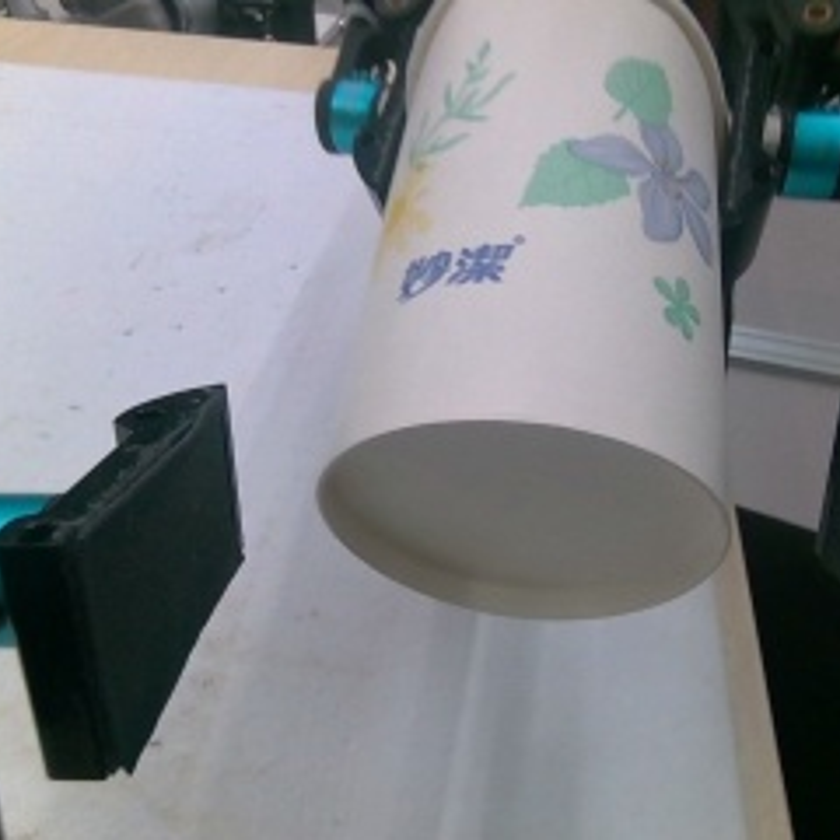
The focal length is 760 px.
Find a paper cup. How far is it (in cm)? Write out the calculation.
Location: (519, 488)
Opposite edges: (365, 309), (719, 309)
Size in pixels = 719 - 365 = 354 px
Real size ≈ 4.8 cm
Distance from the camera = focal length × real size / size in pixels = 760 × 4.8 / 354 = 10.3 cm
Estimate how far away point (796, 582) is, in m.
0.36
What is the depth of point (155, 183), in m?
0.38
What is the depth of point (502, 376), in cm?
8.8
